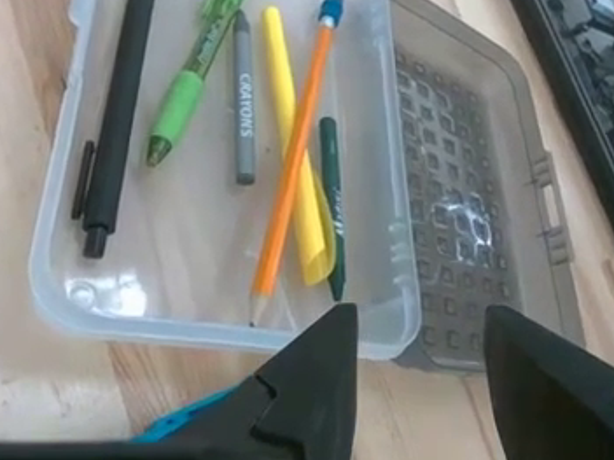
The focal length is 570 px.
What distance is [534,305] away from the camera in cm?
31.4

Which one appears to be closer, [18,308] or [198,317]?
[18,308]

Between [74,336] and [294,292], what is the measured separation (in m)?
0.082

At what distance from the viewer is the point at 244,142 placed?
236 mm

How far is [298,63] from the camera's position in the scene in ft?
0.923

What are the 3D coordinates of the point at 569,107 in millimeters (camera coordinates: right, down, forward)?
(223, -104, 461)

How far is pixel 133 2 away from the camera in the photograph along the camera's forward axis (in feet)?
0.766

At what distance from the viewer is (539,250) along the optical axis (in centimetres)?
32.6

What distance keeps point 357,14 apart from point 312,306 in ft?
0.521

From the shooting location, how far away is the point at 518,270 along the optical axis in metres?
0.325

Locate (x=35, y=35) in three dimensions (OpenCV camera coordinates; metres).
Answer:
(-0.097, -0.070, 0.216)

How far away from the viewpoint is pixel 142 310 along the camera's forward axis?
0.196m

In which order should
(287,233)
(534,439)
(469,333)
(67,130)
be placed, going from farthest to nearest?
1. (469,333)
2. (287,233)
3. (67,130)
4. (534,439)

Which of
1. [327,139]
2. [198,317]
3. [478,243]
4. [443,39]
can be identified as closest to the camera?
[198,317]

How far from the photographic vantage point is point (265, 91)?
264mm

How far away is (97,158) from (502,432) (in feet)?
0.531

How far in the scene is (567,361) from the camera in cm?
7.6

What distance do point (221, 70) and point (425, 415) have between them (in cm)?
18.0

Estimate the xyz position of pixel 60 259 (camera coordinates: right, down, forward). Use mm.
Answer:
(-78, 9, 190)

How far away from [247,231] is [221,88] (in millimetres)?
66

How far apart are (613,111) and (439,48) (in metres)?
3.024

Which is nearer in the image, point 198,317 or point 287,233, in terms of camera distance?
point 198,317

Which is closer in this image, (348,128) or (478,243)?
(348,128)
